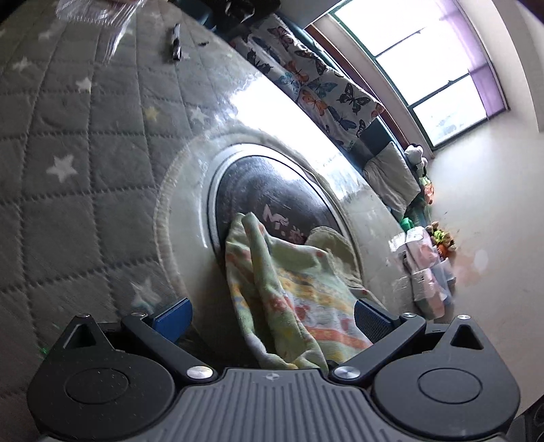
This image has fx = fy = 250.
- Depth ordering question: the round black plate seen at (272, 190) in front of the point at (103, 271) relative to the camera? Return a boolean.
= False
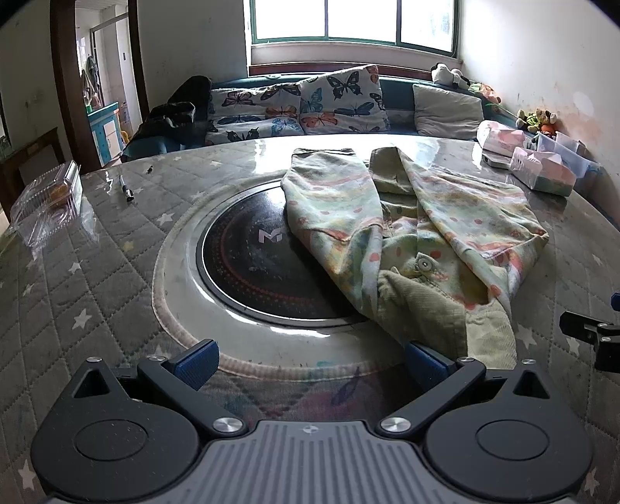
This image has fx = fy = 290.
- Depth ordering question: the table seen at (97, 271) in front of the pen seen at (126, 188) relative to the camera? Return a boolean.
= True
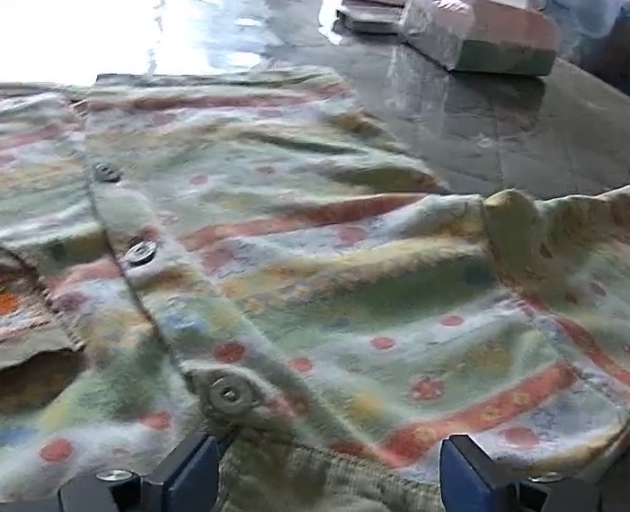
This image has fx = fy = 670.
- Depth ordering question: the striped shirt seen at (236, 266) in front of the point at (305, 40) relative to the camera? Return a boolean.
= True
